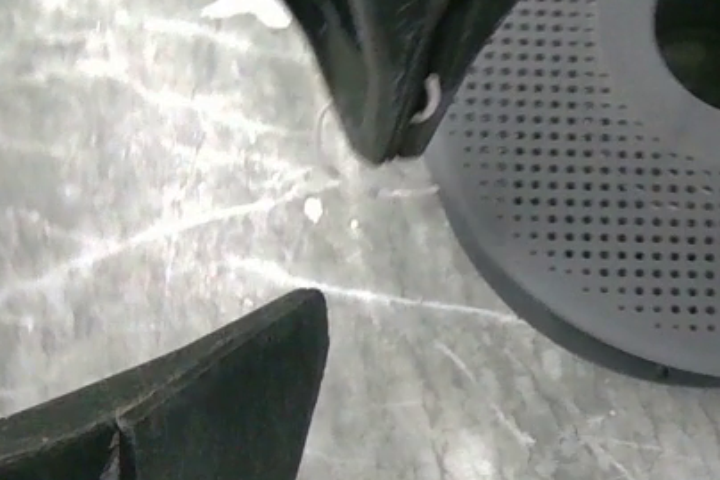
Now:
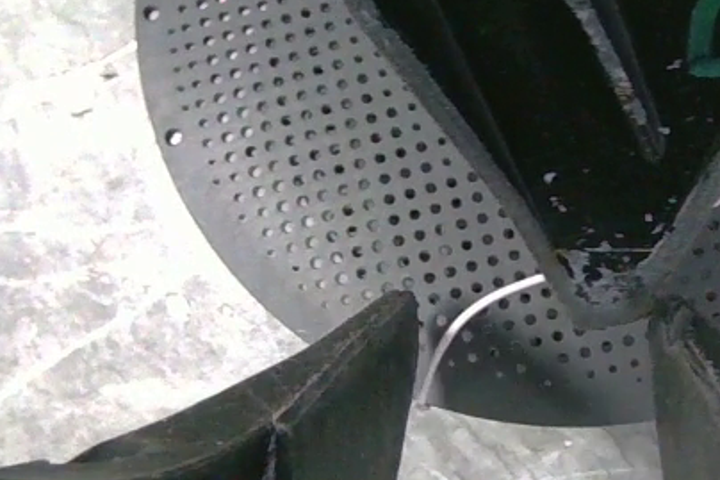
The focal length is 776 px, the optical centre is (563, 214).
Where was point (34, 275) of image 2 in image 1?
[197, 147]
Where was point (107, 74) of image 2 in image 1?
hidden
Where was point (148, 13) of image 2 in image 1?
out of view
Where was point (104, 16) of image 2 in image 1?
out of view
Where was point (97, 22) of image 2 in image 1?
out of view
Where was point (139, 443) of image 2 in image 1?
on the gripper
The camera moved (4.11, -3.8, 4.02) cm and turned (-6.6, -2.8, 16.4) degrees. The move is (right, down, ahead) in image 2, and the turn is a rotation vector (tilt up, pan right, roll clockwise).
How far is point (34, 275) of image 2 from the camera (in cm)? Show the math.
Same point in image 1: (197, 147)
Lens distortion: small
Without the rotation = (197, 147) rotated by (6.6, 2.8, -16.4) degrees = (222, 160)
Shift in x = 222 - 34 = 188 px
Pixels from centre = 222 - 563 = -341 px
Depth = (focal length * move right - pixels from centre * move ahead) / shift = (776 * 4.11 - (-341) * 4.02) / 188 = (3189.36 - (-1370.82)) / 188 = 4560.18 / 188 = 24.3 cm
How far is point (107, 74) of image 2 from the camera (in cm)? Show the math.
Same point in image 1: hidden, so can't triangulate
Depth ~ 24.6 cm
